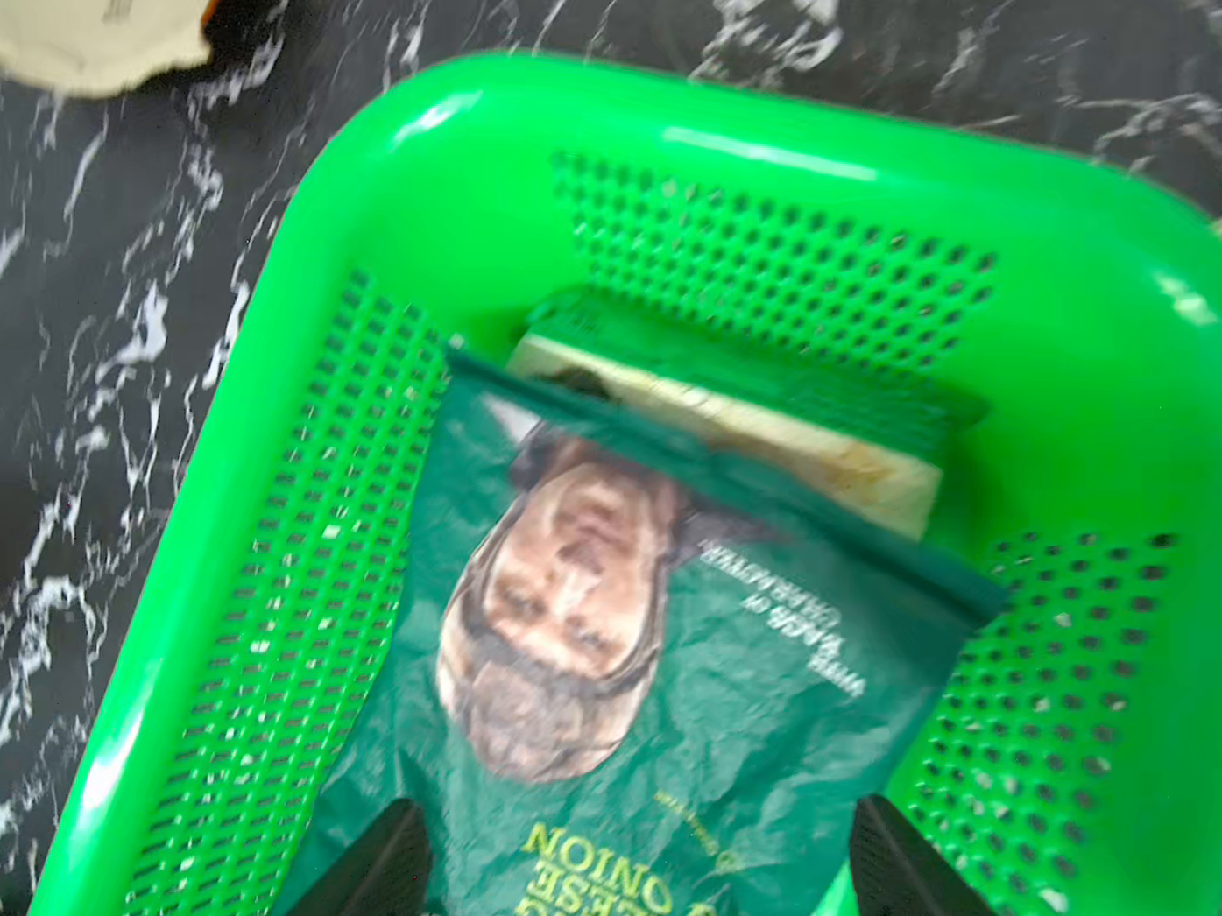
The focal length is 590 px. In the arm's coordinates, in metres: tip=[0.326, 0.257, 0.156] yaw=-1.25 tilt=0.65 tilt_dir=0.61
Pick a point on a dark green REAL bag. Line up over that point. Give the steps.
Dark green REAL bag: at (674, 651)
Spot straight below the gripper: (708, 707)
Gap right in the picture ≈ -0.010 m
Gap up in the picture ≈ 0.016 m
Picture right, in the arm's axes = (cos(yaw), sin(yaw)) = (cos(-1.25), sin(-1.25)) = (0.315, -0.949)
Picture up, in the arm's axes = (-sin(yaw), cos(yaw)) = (0.949, 0.315)
Move = gap right × picture right + gap up × picture up = -0.010 × (0.315, -0.949) + 0.016 × (0.949, 0.315) = (0.012, 0.015) m
Goal = tip + move = (0.326, 0.257) + (0.012, 0.015) = (0.338, 0.272) m
Length of the move = √(0.012² + 0.015²) = 0.019 m
Lined up before moving (within 0.02 m)? 0.019 < 0.02, so yes
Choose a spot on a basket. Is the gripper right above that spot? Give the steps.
Basket: at (889, 247)
Spot straight below the gripper: (708, 707)
Gap right in the picture ≈ 0.056 m
Gap up in the picture ≈ 0.121 m
Picture right, in the arm's axes = (cos(yaw), sin(yaw)) = (cos(-1.25), sin(-1.25)) = (0.315, -0.949)
Picture up, in the arm's axes = (-sin(yaw), cos(yaw)) = (0.949, 0.315)
Move = gap right × picture right + gap up × picture up = 0.056 × (0.315, -0.949) + 0.121 × (0.949, 0.315) = (0.132, -0.015) m
Goal = tip + move = (0.326, 0.257) + (0.132, -0.015) = (0.458, 0.242) m
Length of the move = √(0.132² + (-0.015)²) = 0.133 m
Lined up (within 0.02 m)? 0.133 ≥ 0.02, so no
